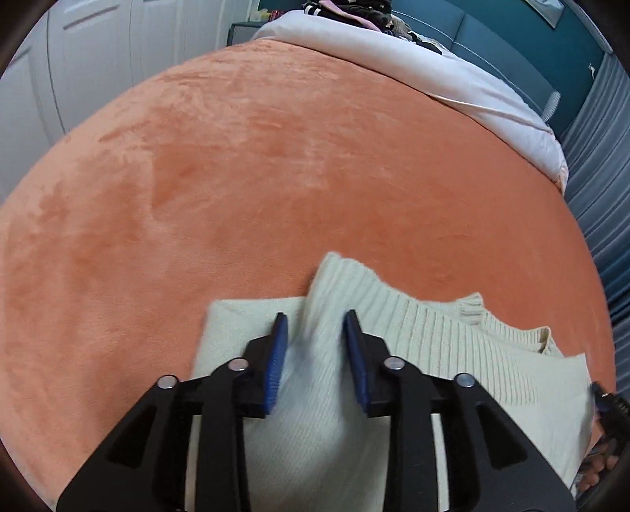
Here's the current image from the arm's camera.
| the white duvet at (452, 79) distance to camera | 57.6 cm. |
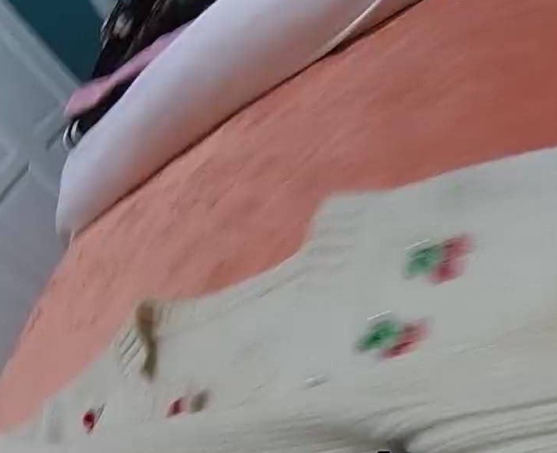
| the surface at (492, 85) distance to camera | 28.6 cm. |
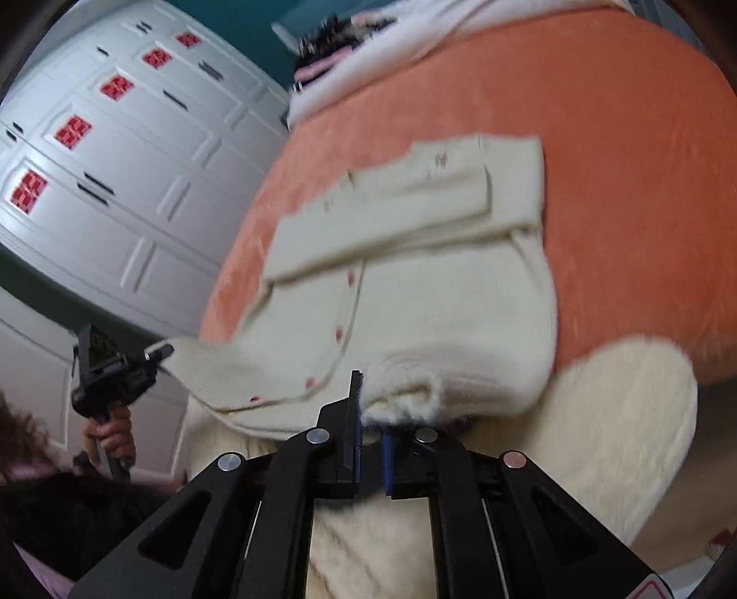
| the surface at (536, 183) distance to camera | 27.8 cm. |
